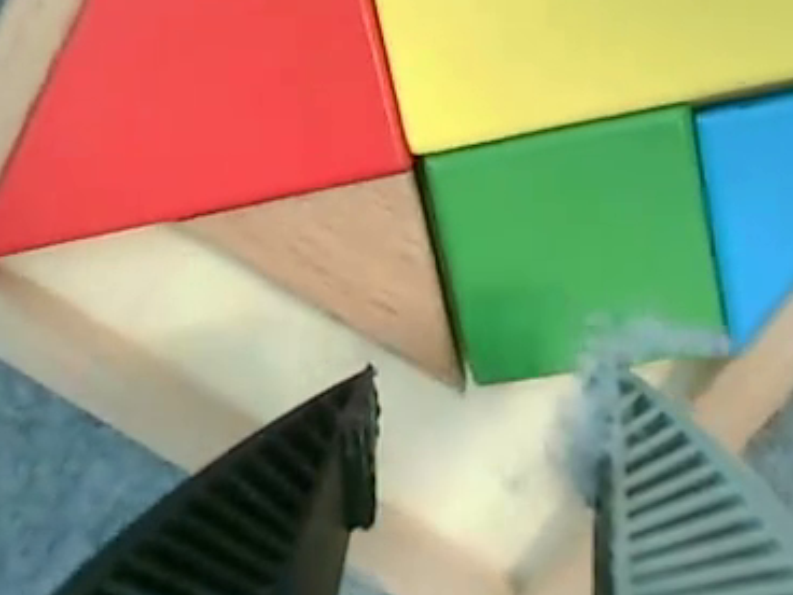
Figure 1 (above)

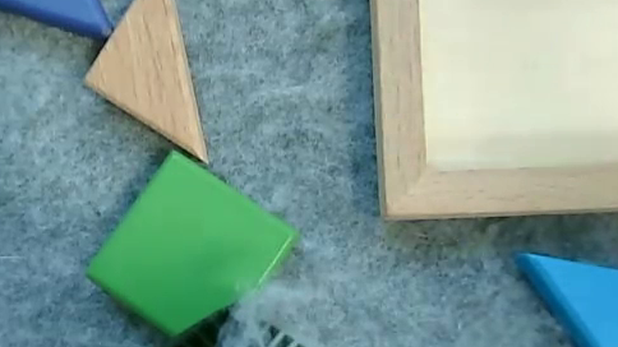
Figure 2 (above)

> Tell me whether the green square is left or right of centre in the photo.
Left
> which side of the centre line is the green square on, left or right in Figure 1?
Right
